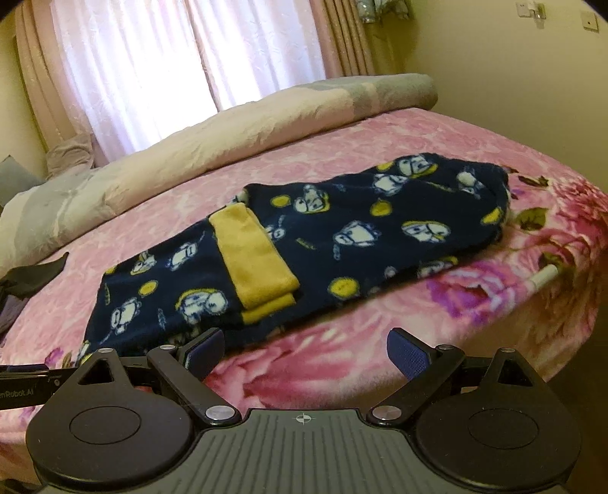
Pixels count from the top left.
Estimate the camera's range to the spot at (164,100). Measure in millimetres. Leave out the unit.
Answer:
1531
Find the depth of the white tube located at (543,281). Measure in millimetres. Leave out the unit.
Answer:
229
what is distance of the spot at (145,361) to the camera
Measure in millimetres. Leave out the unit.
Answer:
82
